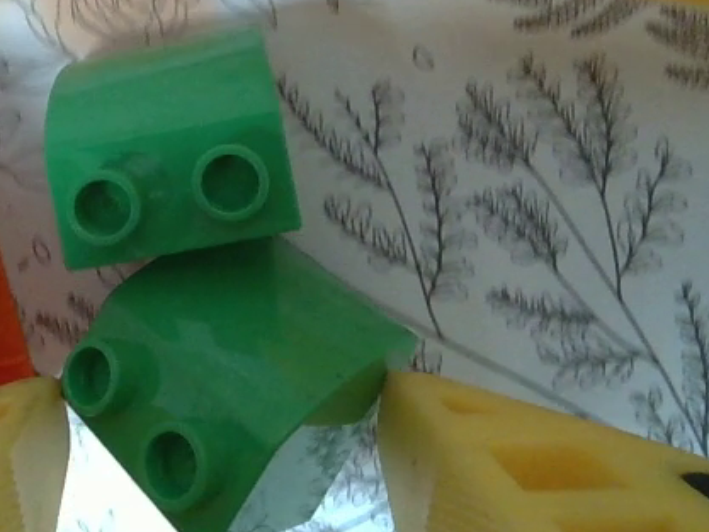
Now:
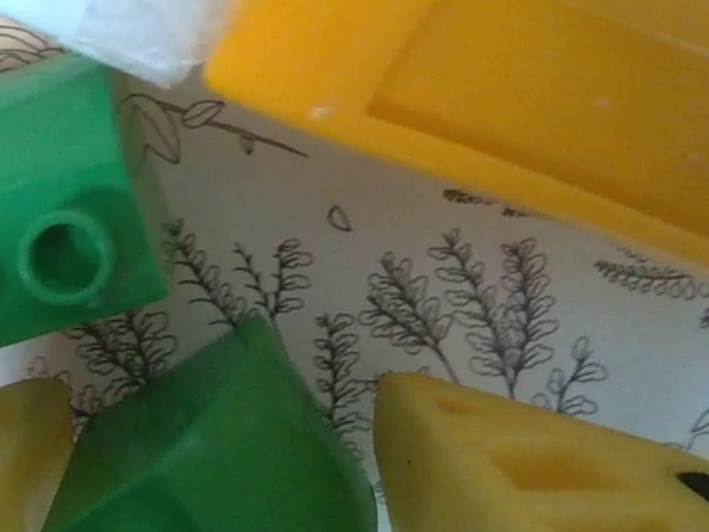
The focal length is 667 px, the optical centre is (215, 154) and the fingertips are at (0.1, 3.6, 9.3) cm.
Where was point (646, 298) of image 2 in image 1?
out of view
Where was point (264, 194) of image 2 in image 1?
[353, 45]
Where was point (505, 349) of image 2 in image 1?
[591, 156]
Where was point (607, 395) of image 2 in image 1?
[695, 188]
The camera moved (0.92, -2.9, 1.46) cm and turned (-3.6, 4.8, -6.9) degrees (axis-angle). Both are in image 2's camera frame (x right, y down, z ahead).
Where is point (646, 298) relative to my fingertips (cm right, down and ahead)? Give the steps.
Same point in image 1: out of view, so can't triangulate
Depth ≈ 9.9 cm
Right of the camera = (x − centre x) × depth ÷ focal length = (646 − 215) × 9.9 ÷ 667 = 6.4 cm
Down from the camera = (y − centre y) × depth ÷ focal length = (298 − 154) × 9.9 ÷ 667 = 2.1 cm
From the fingertips = (right, down, depth) − fingertips = (6.4, 2.1, 9.9) − (0.1, 3.6, 9.3) = (6.3, -1.5, 0.6) cm
Between the fingers? no
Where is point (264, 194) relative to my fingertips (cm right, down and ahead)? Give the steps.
Same point in image 1: (353, 45)
Lens distortion: small
Without the rotation = (353, 45) rotated by (3.6, -4.8, 6.9) degrees = (311, 18)
Disparity in y = 18 − 194 = -176 px
Pixels from centre = 18 − 154 = -136 px
Depth = (focal length × move down − pixels from centre × move ahead) ÷ disparity = (667 × (-2.9) − (-136) × 1.46) ÷ (-176) = (-1934.3 − (-198.56)) ÷ (-176) = -1735.74 ÷ (-176) = 9.9 cm
Right of the camera = (x − centre x) × depth ÷ focal length = (264 − 215) × 9.9 ÷ 667 = 0.7 cm
Down from the camera = (y − centre y) × depth ÷ focal length = (194 − 154) × 9.9 ÷ 667 = 0.6 cm
From the fingertips = (right, down, depth) − fingertips = (0.7, 0.6, 9.9) − (0.1, 3.6, 9.3) = (0.6, -3.0, 0.6) cm
Between the fingers? no
